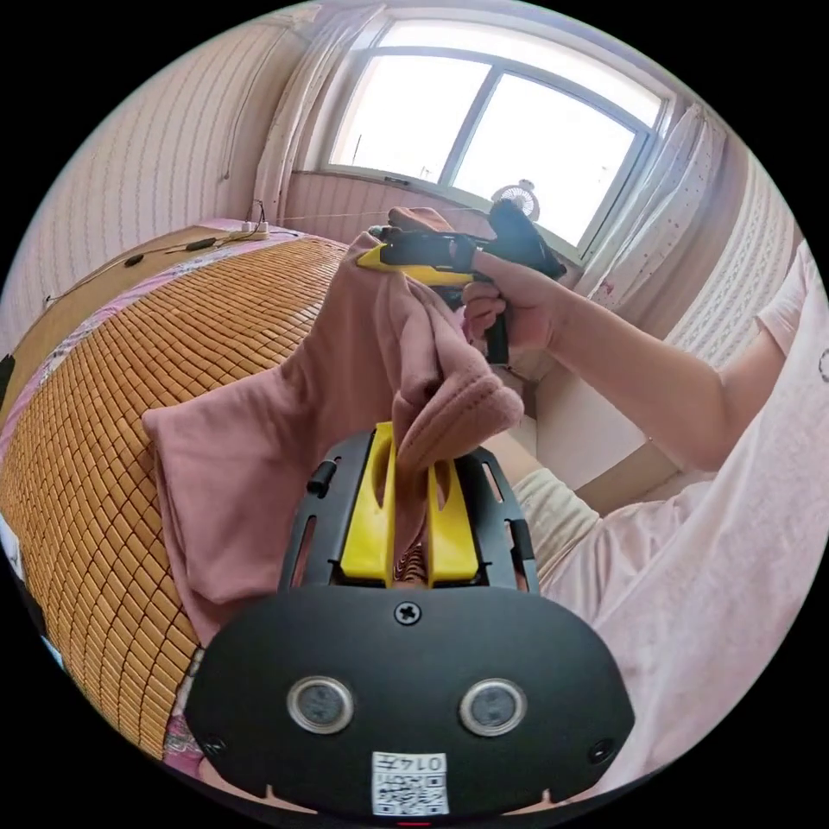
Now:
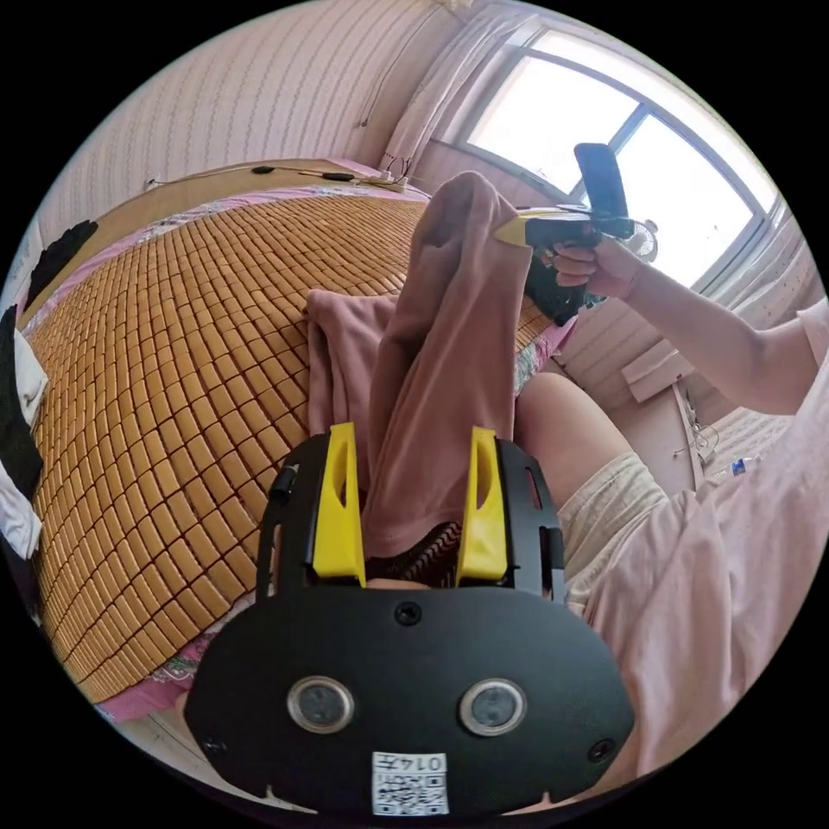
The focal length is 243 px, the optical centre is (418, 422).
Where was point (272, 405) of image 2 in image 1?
[144, 535]
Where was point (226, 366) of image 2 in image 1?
[110, 508]
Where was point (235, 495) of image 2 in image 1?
[145, 615]
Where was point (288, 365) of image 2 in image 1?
[147, 493]
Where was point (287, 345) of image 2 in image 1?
[144, 473]
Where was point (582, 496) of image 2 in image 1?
hidden
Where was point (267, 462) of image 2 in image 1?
[154, 586]
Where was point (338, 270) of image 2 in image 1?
[183, 366]
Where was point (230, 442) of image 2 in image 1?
[129, 574]
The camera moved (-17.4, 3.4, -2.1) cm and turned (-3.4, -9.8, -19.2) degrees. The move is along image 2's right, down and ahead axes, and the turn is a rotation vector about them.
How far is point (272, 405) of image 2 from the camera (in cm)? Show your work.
Match in image 1: (144, 535)
Lens distortion: too large to triangulate
Estimated depth ≈ 24.3 cm
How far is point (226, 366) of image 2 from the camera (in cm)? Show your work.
Match in image 1: (110, 508)
Lens distortion: too large to triangulate
Estimated depth ≈ 23.8 cm
